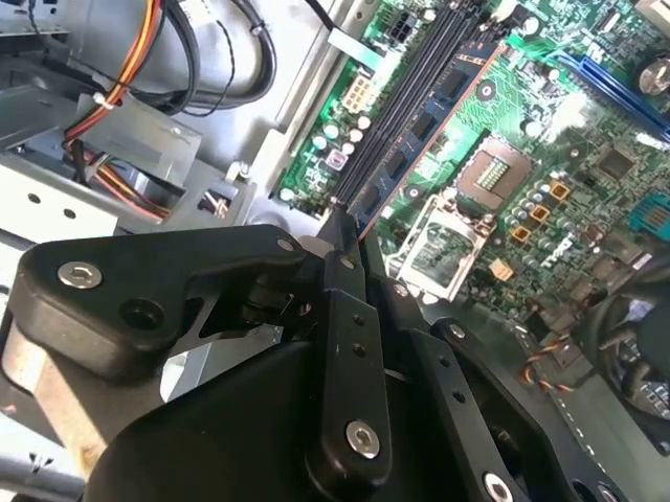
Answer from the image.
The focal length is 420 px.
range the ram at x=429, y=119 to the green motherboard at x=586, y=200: 19.5cm
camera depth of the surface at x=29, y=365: 6.7cm
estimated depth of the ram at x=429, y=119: 14.8cm
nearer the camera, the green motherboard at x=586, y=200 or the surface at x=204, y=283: The surface at x=204, y=283
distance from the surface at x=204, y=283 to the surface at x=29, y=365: 3.2cm
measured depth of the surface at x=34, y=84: 20.4cm
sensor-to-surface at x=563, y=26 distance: 22.9cm
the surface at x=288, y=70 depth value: 25.2cm
